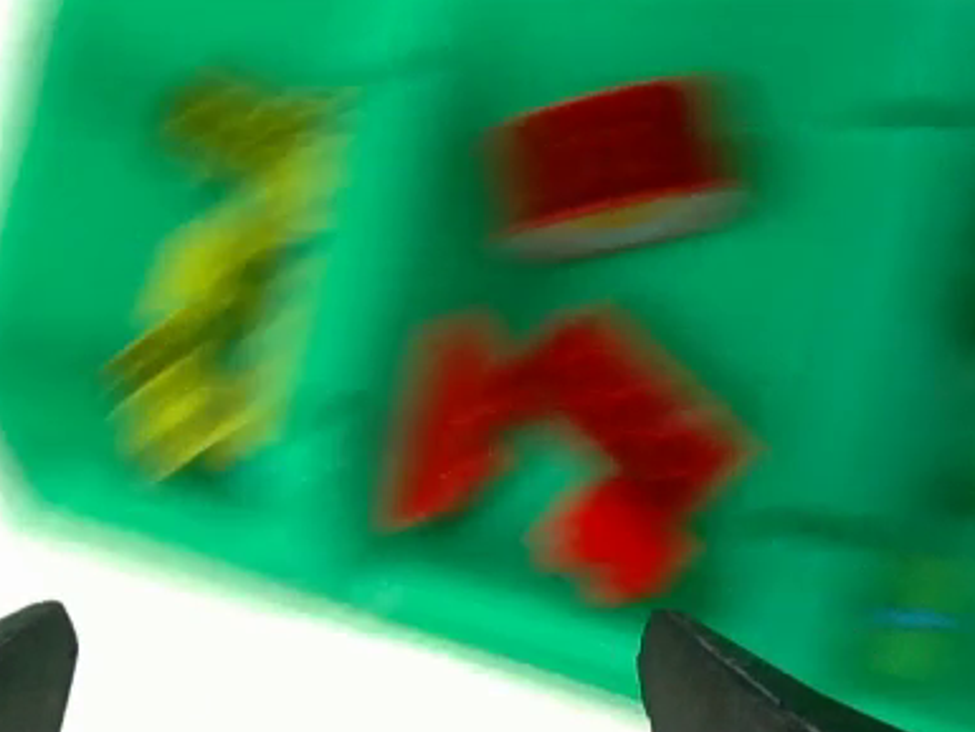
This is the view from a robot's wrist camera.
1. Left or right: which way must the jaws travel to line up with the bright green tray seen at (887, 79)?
right
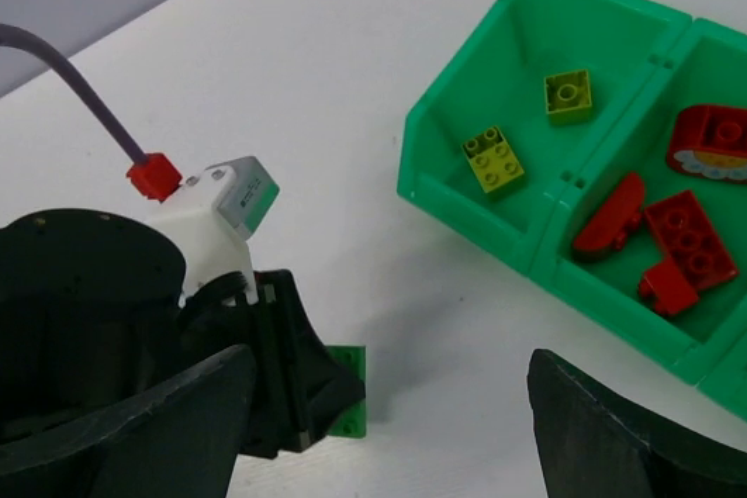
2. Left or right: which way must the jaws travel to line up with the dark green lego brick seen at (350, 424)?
left
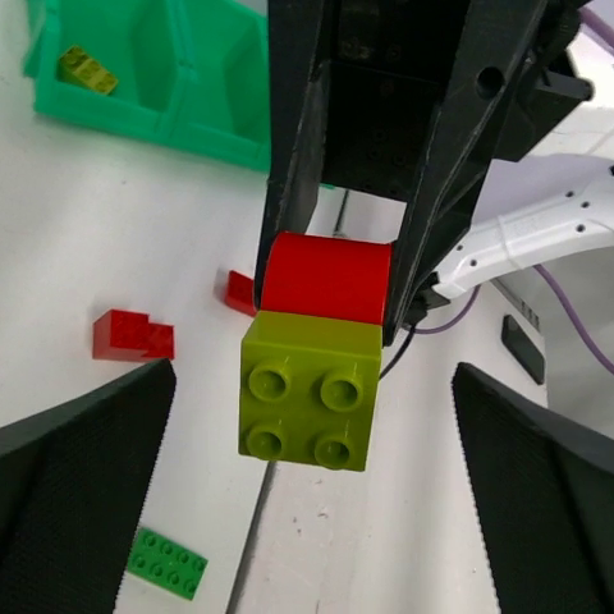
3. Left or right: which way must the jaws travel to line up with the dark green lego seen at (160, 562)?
left
